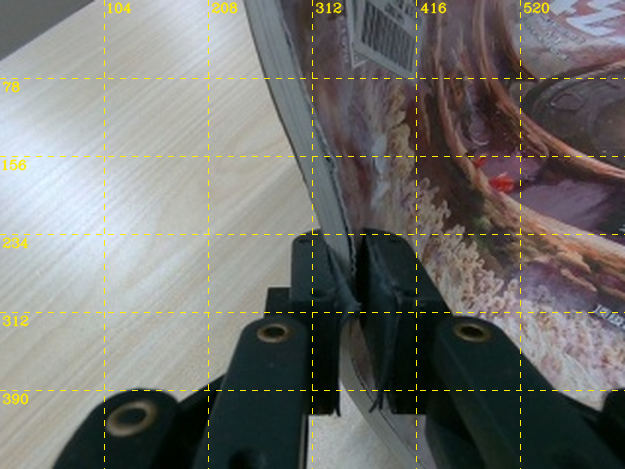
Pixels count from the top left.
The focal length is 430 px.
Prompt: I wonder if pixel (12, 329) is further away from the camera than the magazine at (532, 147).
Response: yep

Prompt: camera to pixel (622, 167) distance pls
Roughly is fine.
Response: 16 cm

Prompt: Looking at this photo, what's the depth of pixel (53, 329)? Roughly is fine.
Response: 19 cm

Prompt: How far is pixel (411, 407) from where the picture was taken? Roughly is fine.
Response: 8 cm

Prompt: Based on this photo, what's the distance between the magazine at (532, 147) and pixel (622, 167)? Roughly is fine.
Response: 3 cm

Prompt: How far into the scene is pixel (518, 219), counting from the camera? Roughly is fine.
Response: 15 cm

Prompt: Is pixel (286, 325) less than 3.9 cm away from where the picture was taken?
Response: nope

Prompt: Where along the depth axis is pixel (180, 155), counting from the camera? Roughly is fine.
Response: 24 cm

